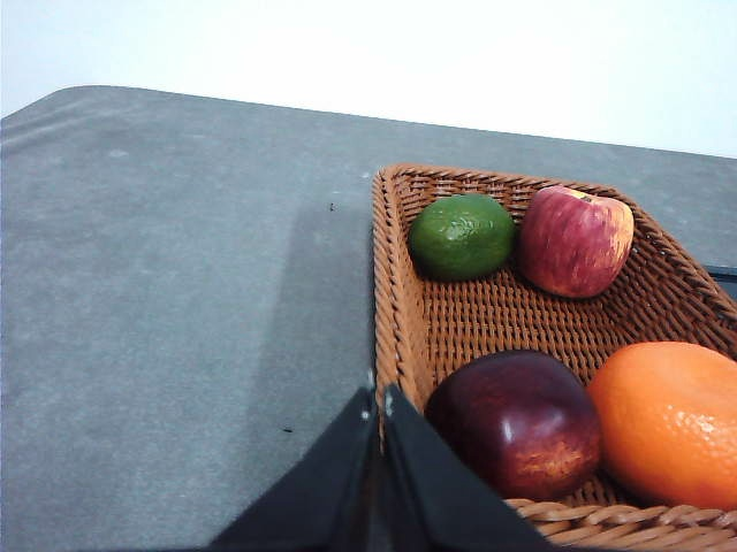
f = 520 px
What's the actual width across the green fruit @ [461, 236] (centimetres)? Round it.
Approximately 7 cm.
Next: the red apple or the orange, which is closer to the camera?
The orange.
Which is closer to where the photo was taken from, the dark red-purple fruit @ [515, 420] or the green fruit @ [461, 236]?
The dark red-purple fruit.
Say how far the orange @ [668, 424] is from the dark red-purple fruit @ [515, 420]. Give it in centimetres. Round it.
Approximately 6 cm.
